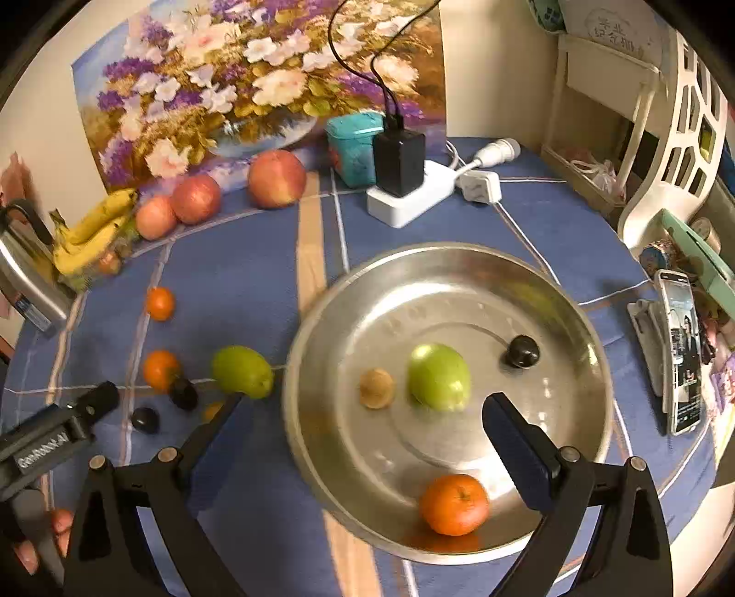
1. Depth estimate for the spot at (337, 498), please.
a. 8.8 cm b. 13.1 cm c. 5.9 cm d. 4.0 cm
b
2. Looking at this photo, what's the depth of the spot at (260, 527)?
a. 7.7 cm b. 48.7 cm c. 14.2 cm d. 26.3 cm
c
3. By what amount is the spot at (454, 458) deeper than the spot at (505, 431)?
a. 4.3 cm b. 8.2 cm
b
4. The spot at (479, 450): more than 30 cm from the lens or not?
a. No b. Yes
a
